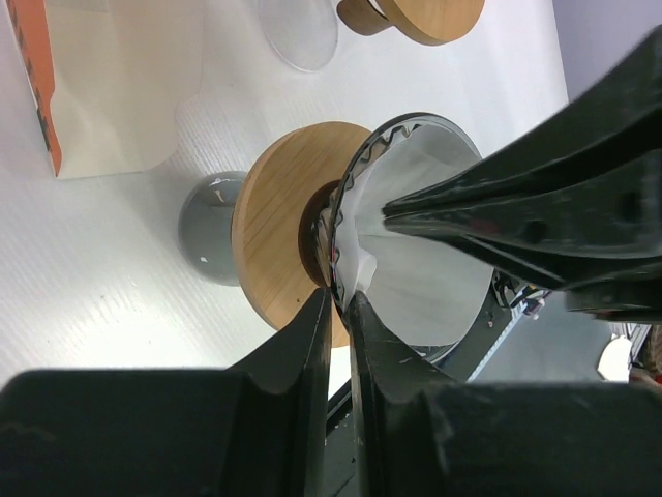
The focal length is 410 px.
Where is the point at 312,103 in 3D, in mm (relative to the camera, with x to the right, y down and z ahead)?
(-21, -132, 365)

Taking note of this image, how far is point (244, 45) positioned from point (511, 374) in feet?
1.900

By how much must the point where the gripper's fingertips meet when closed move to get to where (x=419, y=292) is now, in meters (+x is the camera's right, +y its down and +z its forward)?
(0.039, 0.001, 0.043)

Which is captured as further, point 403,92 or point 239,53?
point 403,92

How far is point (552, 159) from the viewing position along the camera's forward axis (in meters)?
0.117

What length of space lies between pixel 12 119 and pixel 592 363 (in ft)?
3.249

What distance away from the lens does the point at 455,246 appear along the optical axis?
0.179 m

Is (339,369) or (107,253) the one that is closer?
(107,253)

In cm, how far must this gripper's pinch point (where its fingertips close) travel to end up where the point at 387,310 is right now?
4.0

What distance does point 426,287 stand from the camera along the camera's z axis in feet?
0.636

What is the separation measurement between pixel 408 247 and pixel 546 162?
0.084 metres

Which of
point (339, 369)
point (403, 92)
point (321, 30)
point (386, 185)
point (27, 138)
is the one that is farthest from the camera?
point (403, 92)

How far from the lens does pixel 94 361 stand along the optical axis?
0.269 metres

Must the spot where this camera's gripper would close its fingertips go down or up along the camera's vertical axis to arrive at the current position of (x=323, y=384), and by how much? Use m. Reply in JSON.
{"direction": "down", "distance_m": 0.019}

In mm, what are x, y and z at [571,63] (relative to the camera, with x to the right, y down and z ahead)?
(407, -320, 691)

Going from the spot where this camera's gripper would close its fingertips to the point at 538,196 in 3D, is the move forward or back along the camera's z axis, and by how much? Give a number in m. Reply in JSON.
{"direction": "back", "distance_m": 0.029}

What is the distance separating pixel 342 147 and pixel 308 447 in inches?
6.21

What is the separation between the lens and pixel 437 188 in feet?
0.517

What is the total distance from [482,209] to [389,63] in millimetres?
334

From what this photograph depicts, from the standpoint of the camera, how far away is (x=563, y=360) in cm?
73.9

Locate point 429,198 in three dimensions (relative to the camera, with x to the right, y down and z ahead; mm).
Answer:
(37, -20, 160)

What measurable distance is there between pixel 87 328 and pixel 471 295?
0.243m

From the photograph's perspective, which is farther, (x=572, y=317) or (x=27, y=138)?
(x=572, y=317)

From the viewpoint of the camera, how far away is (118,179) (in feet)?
0.890

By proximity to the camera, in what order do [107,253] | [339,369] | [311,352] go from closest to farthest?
[311,352] → [107,253] → [339,369]

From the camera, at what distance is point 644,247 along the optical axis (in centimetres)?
8.7

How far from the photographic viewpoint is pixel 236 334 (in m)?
0.333
